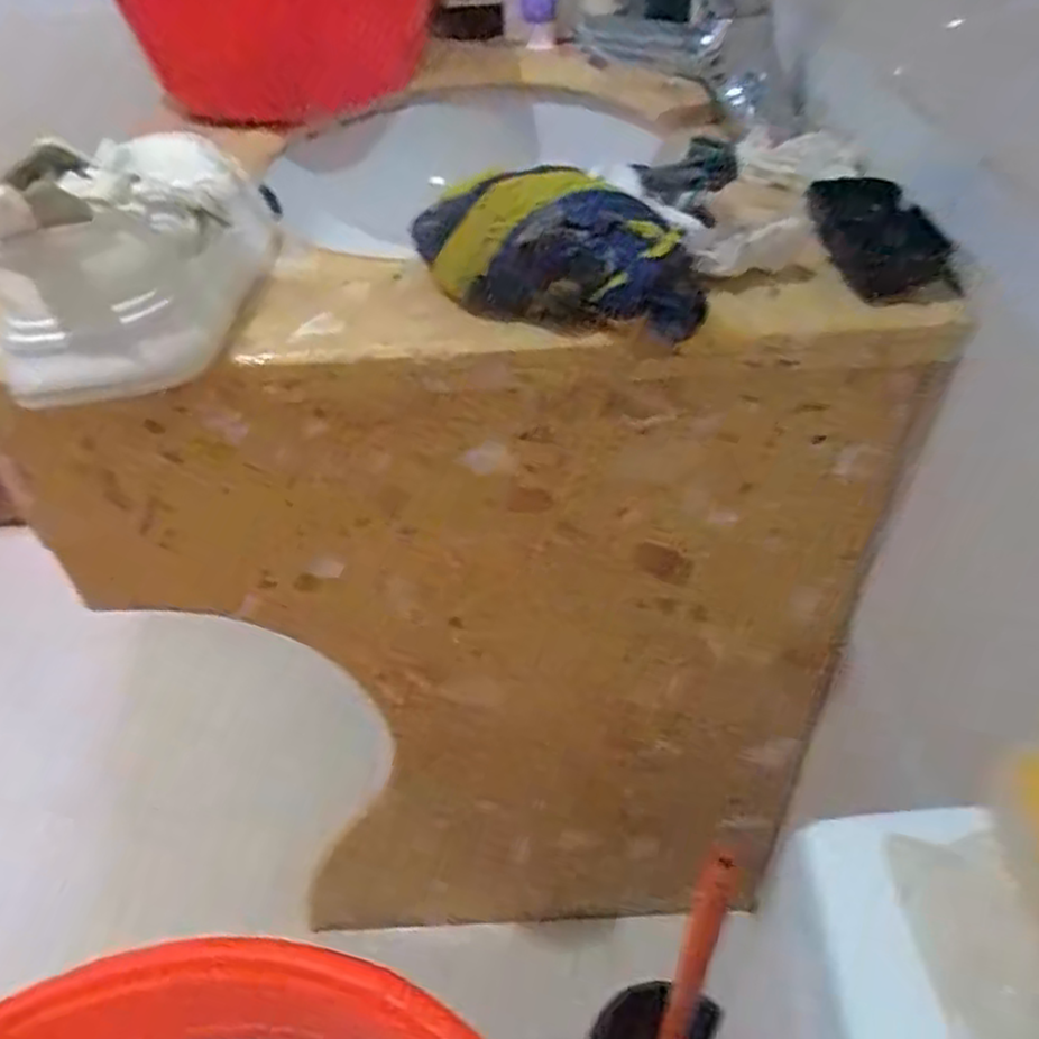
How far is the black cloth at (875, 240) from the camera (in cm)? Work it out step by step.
Endpoints: (809, 186), (962, 294)
True size ≈ 10.5 cm
Size in the image = √((962 − 809)² + (294 − 186)²) = 187 px
Focal length ≈ 840 px
Depth = focal length × true size / size in the image = 840 × 10.5 / 187 = 47.2 cm
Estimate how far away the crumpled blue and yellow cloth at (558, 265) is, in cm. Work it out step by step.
Endpoints: (411, 237), (700, 274)
True size ≈ 14.8 cm
Size in the image = √((700 − 411)² + (274 − 237)²) = 291 px
Depth = focal length × true size / size in the image = 840 × 14.8 / 291 = 42.7 cm
